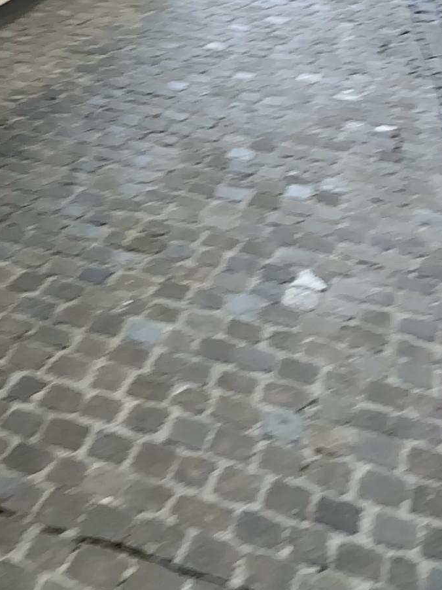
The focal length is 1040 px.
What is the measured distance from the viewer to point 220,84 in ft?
13.5

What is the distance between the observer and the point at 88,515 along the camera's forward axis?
2085mm

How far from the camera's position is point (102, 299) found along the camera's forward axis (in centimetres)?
274

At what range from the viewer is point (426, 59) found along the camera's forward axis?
454 centimetres

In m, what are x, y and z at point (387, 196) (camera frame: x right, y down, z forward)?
(0.53, -0.31, 3.38)

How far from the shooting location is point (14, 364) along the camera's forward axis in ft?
8.12

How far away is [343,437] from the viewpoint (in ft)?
7.73

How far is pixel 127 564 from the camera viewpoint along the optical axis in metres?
1.99

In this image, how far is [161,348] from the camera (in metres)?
2.58

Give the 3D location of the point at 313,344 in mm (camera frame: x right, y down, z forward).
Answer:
(227, 117, 2647)

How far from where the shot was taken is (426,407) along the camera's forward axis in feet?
8.11

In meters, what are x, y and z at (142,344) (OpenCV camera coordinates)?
(-0.19, 0.12, 2.59)
